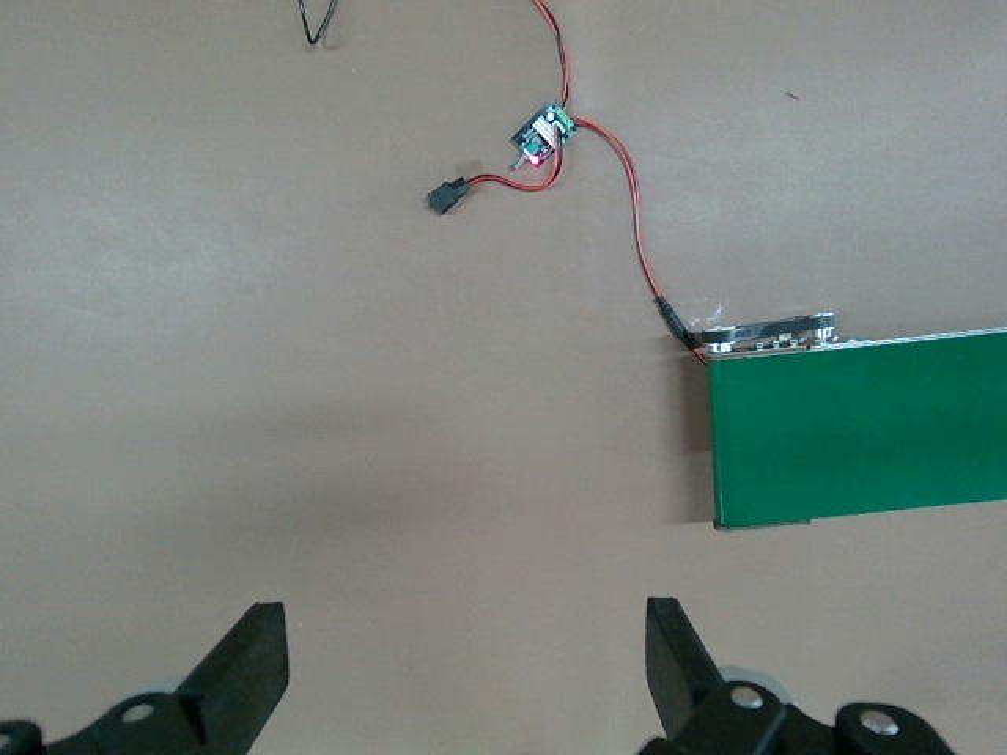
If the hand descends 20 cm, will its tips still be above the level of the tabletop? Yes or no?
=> yes
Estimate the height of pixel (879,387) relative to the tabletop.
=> Its height is 7.2 cm.
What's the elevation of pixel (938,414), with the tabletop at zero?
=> It's 7.3 cm up.
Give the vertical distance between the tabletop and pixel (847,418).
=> Its height is 7.2 cm.
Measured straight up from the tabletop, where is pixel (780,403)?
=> It's 6.9 cm up.
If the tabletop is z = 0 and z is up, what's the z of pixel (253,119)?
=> It's 0.0 cm up.
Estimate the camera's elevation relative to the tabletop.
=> It's 58.0 cm up.
